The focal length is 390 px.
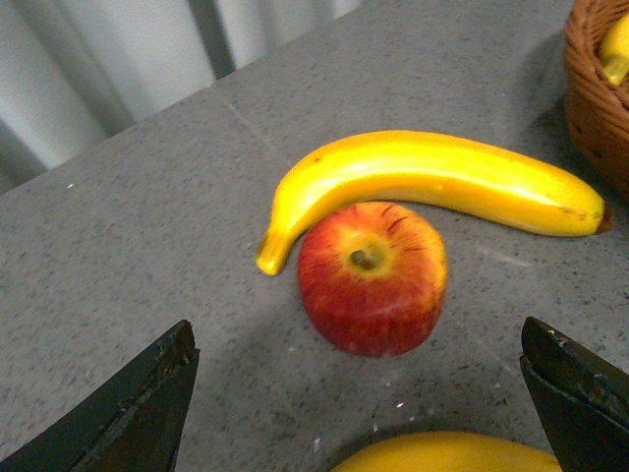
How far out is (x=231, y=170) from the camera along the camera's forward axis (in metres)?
0.283

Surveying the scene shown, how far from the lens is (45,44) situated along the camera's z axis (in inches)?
10.41

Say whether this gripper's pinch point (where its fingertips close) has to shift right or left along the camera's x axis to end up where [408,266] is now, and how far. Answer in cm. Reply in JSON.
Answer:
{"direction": "right", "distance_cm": 2.9}

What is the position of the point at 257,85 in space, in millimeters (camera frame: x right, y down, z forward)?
(-49, -135, 337)

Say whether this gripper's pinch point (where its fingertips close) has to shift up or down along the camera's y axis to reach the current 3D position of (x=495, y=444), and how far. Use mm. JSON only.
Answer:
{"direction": "down", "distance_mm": 56}

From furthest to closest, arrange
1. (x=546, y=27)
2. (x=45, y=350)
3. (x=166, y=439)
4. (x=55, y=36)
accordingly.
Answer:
(x=546, y=27), (x=55, y=36), (x=45, y=350), (x=166, y=439)

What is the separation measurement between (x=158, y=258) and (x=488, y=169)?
20.3 centimetres

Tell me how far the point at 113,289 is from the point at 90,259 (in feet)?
0.104

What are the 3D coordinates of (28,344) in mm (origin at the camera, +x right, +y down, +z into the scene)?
(-162, 58, 221)

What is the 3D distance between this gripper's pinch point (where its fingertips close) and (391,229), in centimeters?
7.8

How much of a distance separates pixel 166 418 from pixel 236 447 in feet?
0.388

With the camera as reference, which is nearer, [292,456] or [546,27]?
[292,456]

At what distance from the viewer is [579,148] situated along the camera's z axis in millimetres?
255

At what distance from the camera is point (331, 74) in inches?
13.22

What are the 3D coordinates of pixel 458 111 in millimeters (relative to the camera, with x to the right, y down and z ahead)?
(108, -98, 293)

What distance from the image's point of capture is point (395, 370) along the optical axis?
0.645 feet

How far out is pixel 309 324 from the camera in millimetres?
214

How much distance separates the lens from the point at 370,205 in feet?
0.595

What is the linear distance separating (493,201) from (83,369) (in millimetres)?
242

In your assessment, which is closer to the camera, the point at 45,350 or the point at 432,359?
the point at 432,359

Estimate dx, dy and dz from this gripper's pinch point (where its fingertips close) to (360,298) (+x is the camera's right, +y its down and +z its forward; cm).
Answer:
(0.9, 0.1, 5.3)

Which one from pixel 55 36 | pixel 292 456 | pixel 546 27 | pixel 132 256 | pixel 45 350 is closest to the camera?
pixel 292 456

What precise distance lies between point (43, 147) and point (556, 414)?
34.9 cm

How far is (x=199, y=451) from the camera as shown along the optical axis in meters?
0.183

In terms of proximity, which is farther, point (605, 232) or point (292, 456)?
point (605, 232)

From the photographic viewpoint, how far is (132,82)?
1.052ft

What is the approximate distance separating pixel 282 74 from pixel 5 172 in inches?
9.34
